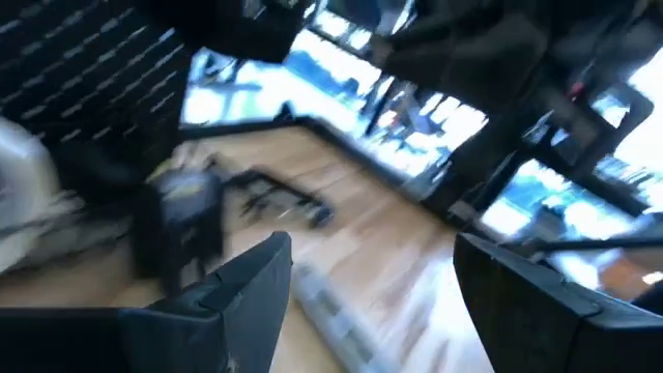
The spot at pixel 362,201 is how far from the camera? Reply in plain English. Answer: Maybe 61.3 centimetres.
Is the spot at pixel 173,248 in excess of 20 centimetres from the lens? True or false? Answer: true
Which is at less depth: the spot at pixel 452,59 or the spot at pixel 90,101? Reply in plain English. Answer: The spot at pixel 452,59 is closest.
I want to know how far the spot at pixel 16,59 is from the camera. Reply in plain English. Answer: Around 24.2 centimetres.
